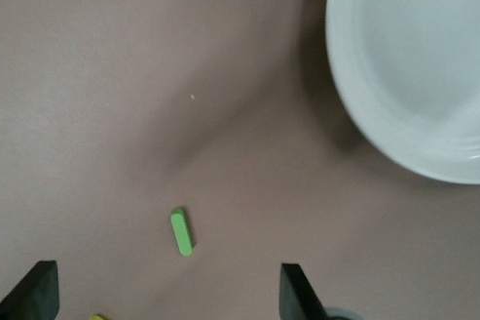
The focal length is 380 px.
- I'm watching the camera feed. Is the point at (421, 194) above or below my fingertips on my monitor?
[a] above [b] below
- a
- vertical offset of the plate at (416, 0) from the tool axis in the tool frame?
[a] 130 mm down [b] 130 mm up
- b
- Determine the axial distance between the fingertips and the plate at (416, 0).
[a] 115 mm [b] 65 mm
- b
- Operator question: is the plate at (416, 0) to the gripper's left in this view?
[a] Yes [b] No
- b
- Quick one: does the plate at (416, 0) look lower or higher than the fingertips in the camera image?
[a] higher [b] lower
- a
